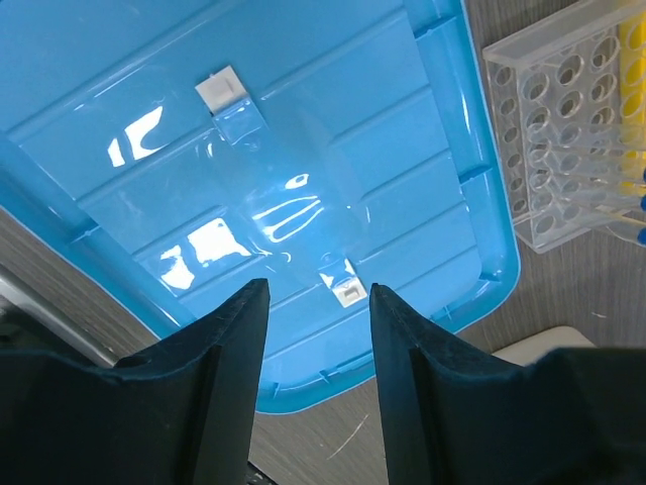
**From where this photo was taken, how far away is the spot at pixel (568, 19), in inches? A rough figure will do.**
8 in

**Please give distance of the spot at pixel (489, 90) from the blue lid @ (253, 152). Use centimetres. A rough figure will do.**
14 cm

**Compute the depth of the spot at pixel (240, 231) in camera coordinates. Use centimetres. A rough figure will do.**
24 cm

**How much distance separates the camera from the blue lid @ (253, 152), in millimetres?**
210 mm

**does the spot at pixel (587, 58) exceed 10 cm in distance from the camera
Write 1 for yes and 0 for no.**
1

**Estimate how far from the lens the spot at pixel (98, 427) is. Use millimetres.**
43 mm

